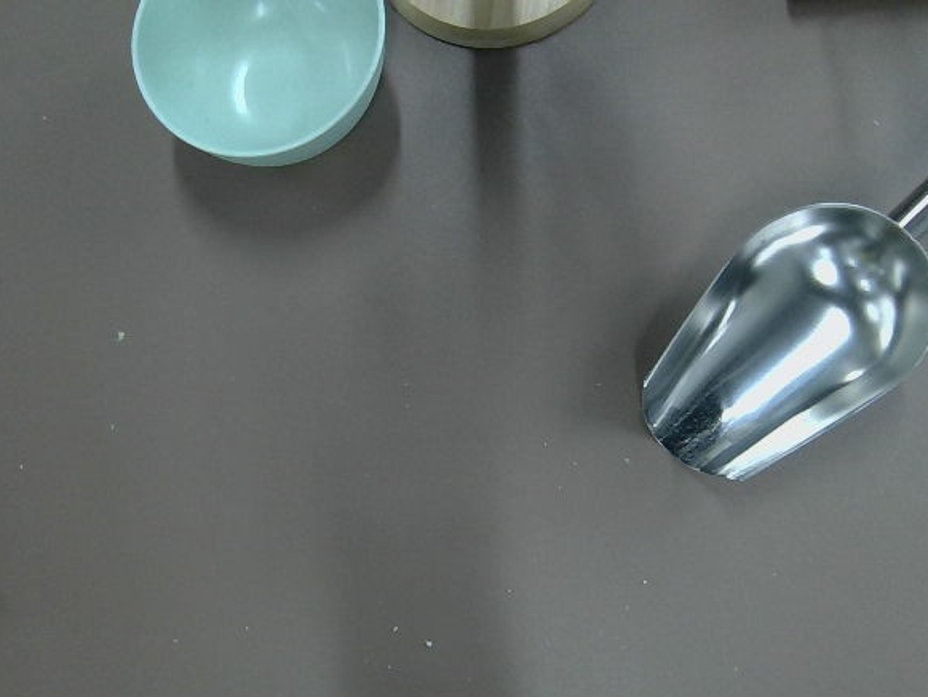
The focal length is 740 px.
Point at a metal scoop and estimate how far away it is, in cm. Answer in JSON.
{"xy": [815, 320], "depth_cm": 36.5}
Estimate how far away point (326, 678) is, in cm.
39.6
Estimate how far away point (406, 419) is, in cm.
40.6
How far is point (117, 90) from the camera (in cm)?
44.7
